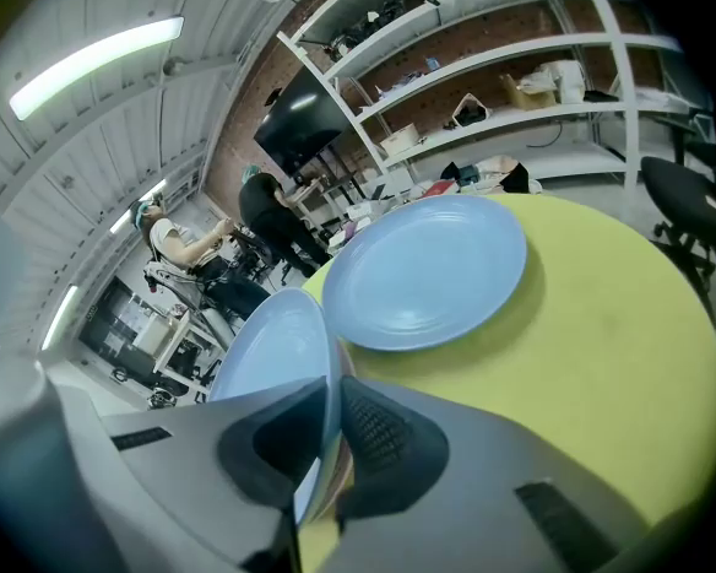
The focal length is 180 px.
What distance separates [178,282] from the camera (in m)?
0.786

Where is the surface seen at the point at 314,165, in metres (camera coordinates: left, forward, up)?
(0.565, 2.201, 1.656)

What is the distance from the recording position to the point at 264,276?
10.793 ft

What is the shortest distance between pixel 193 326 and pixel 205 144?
3727mm

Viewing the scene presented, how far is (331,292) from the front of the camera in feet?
0.832

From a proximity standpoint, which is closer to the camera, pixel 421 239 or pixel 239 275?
pixel 421 239

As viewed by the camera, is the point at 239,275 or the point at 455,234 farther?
the point at 239,275

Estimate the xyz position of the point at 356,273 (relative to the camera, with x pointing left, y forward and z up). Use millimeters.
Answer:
(3, 282, 21)

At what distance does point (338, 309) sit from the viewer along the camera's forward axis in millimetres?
233

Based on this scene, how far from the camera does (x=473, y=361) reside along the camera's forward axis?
132 mm

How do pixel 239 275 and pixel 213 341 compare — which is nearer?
pixel 239 275

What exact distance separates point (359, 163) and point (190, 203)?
182.65 inches

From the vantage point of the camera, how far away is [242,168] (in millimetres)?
2704

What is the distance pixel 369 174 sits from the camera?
2138 mm

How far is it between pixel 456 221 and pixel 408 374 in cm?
20.2

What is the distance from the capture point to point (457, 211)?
0.757 ft

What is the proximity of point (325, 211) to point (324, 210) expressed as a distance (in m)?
0.029
